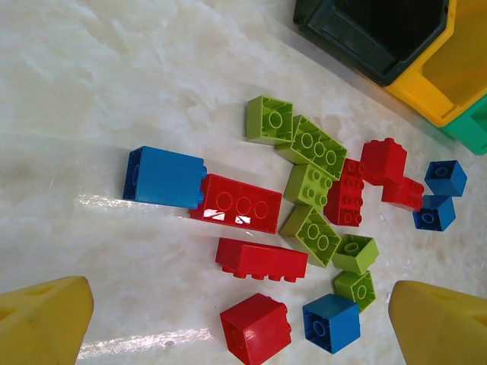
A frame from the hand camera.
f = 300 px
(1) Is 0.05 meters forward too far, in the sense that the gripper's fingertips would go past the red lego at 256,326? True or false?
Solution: False
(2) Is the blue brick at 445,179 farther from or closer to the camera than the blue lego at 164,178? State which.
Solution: Farther
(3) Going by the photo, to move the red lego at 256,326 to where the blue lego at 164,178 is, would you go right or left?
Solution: Left
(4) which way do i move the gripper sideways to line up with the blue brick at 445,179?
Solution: Right
